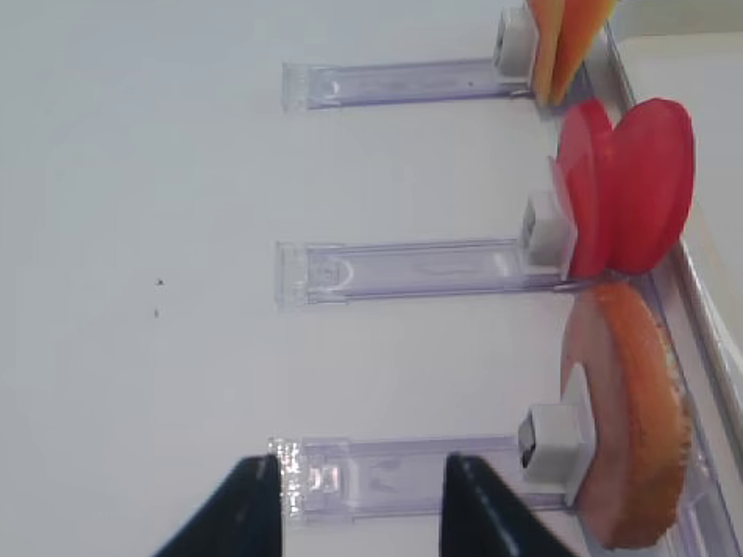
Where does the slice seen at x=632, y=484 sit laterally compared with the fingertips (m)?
right by 0.088 meters
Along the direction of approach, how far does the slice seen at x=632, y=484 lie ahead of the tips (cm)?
10.3 centimeters
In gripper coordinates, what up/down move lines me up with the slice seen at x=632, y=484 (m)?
down by 0.070 meters
